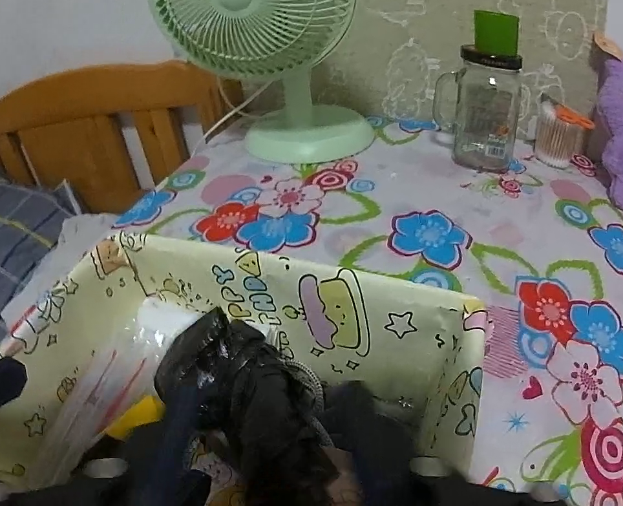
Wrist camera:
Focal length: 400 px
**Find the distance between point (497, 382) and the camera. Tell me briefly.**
I'd estimate 22.4 centimetres.

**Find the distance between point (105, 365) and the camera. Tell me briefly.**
I'd estimate 18.0 centimetres.

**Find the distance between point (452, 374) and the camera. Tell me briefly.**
I'd estimate 14.0 centimetres.

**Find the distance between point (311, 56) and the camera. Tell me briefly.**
I'd estimate 37.6 centimetres.

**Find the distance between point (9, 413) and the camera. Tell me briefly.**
I'd estimate 13.5 centimetres.

